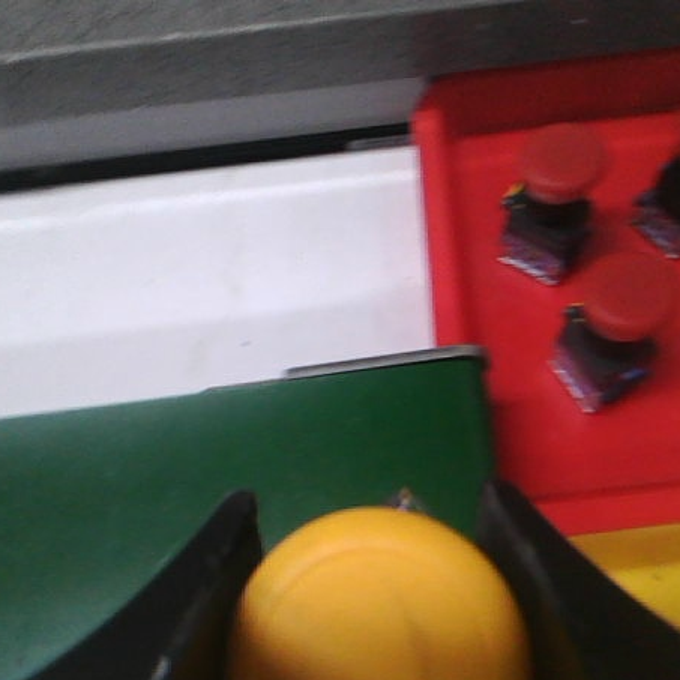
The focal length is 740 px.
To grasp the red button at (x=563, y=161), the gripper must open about 3 centimeters.
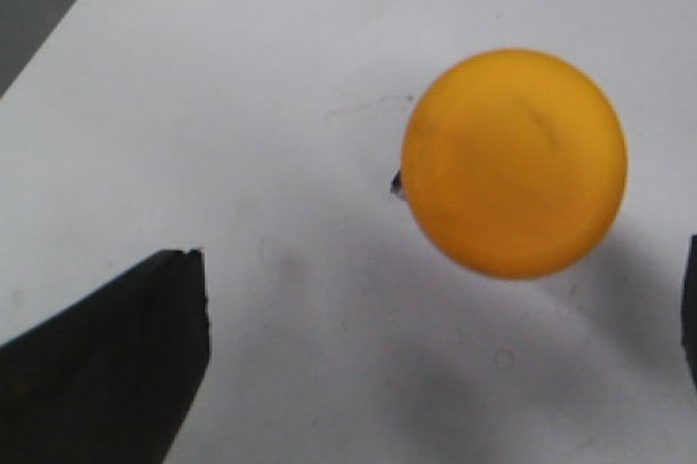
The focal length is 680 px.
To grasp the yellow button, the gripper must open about 4 centimeters.
